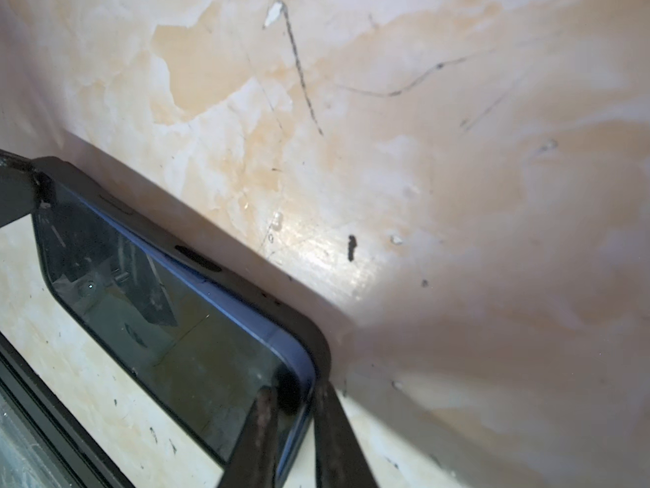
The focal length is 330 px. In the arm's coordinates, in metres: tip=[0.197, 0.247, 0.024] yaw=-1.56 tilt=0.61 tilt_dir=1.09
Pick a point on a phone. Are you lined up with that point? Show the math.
Phone: at (206, 341)
Spot straight below the gripper: (290, 399)
Gap right in the image ≈ -0.033 m
Gap up in the image ≈ 0.007 m
Image right, in the arm's axes = (cos(yaw), sin(yaw)) = (cos(-1.56), sin(-1.56)) = (0.011, -1.000)
Image up, in the arm's axes = (-sin(yaw), cos(yaw)) = (1.000, 0.011)
Move = gap right * image right + gap up * image up = -0.033 * (0.011, -1.000) + 0.007 * (1.000, 0.011) = (0.007, 0.033) m
Goal = tip + move = (0.197, 0.247) + (0.007, 0.033) = (0.204, 0.280) m
Length of the move = sqrt(0.007^2 + 0.033^2) = 0.034 m
Lined up (within 0.02 m)? 0.034 >= 0.02, so no
